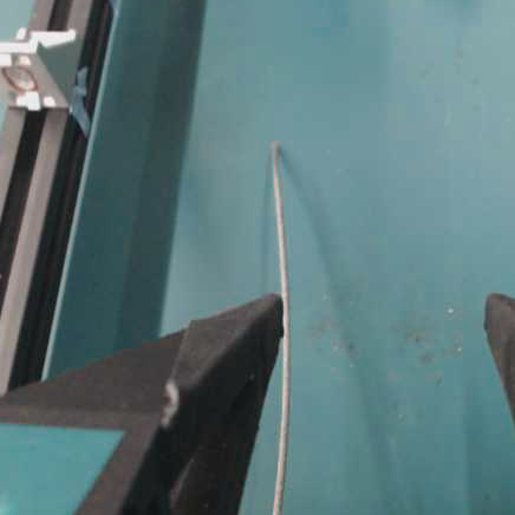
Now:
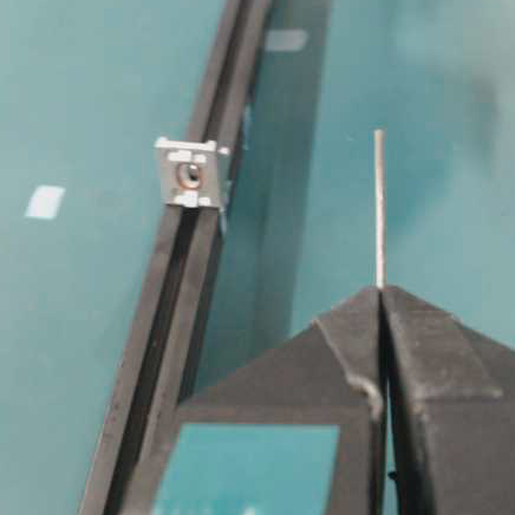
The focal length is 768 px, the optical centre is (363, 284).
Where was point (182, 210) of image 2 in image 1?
[26, 114]
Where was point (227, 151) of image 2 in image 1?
[75, 35]
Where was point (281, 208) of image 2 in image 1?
[167, 81]
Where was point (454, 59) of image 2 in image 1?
out of view
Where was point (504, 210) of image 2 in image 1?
[425, 70]
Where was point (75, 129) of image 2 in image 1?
out of view
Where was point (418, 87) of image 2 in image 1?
out of view
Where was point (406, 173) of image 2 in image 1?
[314, 26]
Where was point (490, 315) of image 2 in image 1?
[395, 205]
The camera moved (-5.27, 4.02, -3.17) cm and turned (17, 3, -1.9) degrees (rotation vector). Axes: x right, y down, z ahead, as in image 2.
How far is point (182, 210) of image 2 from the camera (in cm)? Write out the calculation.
In image 1: (26, 114)
Lens distortion: small
Without the rotation = (26, 114) rotated by (-17, -3, 1.9) degrees = (-13, 332)
Disparity in x = -13 − 182 = -195 px
Pixels from centre = -13 − 363 = -376 px
Depth = (focal length × move right − pixels from centre × move ahead) ÷ disparity = (768 × (-5.27) − (-376) × (-3.17)) ÷ (-195) = (-4047.36 − 1191.92) ÷ (-195) = -5239.28 ÷ (-195) = 26.9 cm
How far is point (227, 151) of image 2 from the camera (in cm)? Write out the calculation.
In image 1: (75, 35)
Lens distortion: small
Without the rotation = (75, 35) rotated by (-17, -3, 1.9) degrees = (49, 259)
Disparity in x = 49 − 227 = -178 px
Pixels from centre = 49 − 363 = -314 px
Depth = (focal length × move right − pixels from centre × move ahead) ÷ disparity = (768 × (-5.27) − (-314) × (-3.17)) ÷ (-178) = (-4047.36 − 995.38) ÷ (-178) = -5042.74 ÷ (-178) = 28.3 cm
